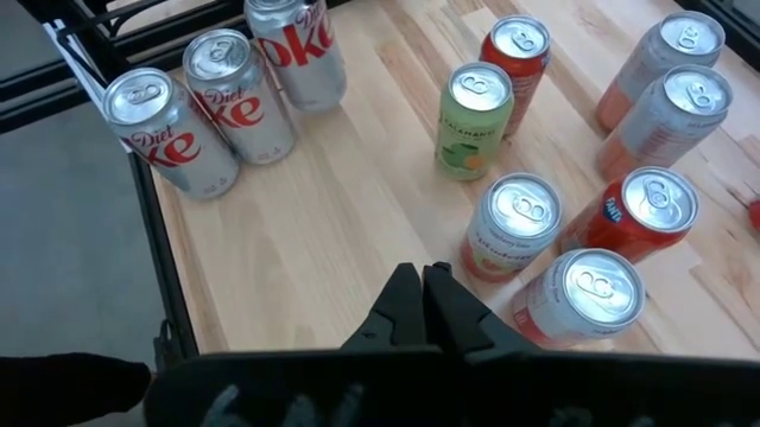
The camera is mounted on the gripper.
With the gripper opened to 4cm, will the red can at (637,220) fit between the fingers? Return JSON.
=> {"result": false}
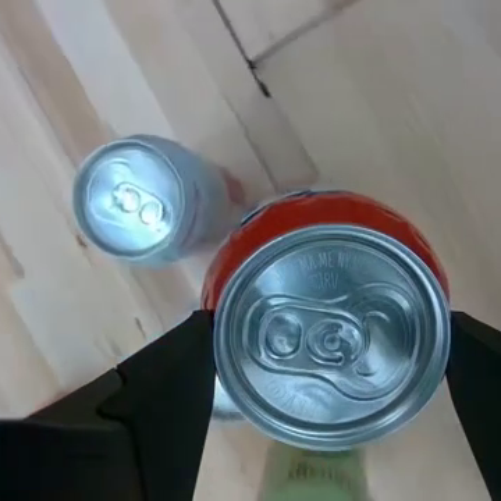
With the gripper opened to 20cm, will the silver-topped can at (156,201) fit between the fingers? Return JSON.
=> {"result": true}
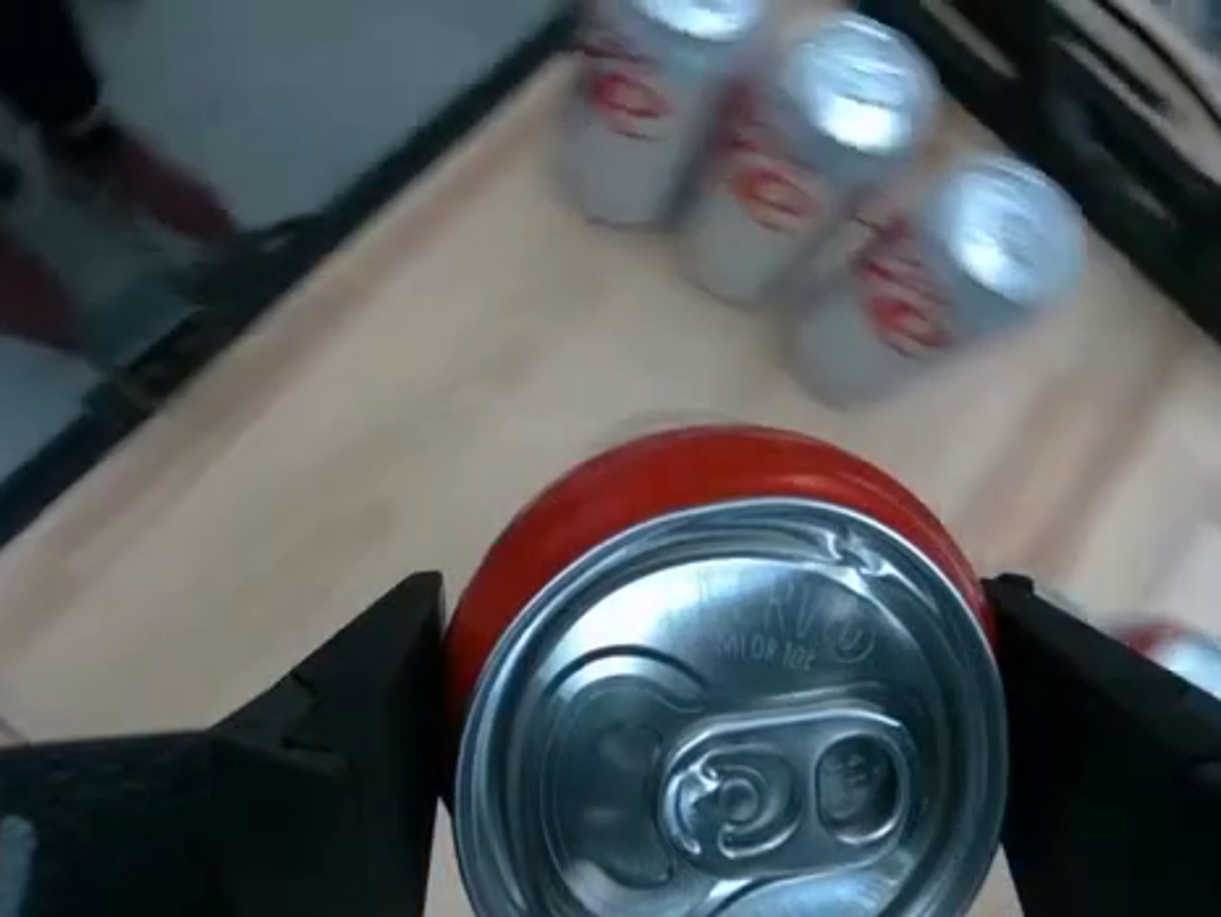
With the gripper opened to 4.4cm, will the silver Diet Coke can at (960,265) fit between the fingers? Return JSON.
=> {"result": false}
